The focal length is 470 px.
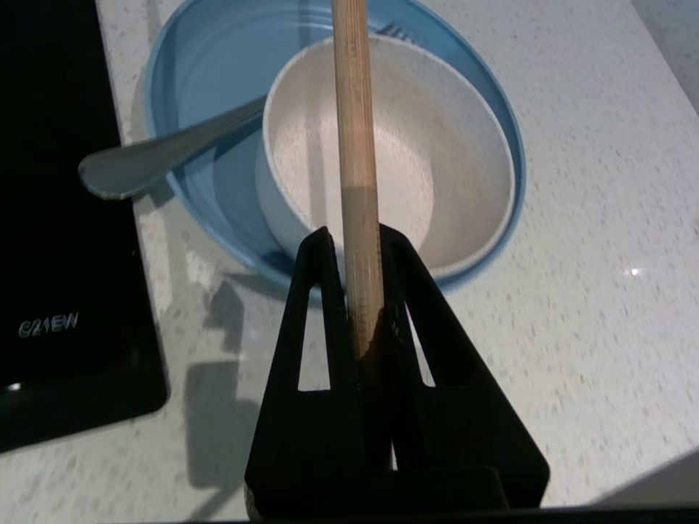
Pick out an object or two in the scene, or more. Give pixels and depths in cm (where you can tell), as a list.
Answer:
- spoon (152, 156): 19.6 cm
- countertop (612, 255)
- blue plate (196, 88): 24.0 cm
- cream bowl (429, 145): 25.9 cm

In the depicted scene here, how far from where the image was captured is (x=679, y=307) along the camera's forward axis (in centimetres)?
31.1

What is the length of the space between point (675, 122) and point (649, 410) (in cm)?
23.1

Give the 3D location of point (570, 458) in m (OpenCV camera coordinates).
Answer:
(0.112, 0.100, 0.246)

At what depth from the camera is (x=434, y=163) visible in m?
0.261

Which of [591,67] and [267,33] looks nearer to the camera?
[267,33]

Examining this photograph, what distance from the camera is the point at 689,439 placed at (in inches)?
10.87

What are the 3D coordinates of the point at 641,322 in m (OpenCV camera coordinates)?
(0.175, 0.037, 0.296)

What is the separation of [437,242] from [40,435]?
0.192 metres

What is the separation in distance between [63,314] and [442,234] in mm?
178

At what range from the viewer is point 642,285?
12.11 inches

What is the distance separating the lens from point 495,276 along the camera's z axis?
10.83 inches

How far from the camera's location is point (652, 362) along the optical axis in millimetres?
288

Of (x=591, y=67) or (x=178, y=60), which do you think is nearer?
(x=178, y=60)

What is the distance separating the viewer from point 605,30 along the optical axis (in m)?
0.387

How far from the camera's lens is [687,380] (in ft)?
0.956

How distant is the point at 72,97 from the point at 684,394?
37.1cm
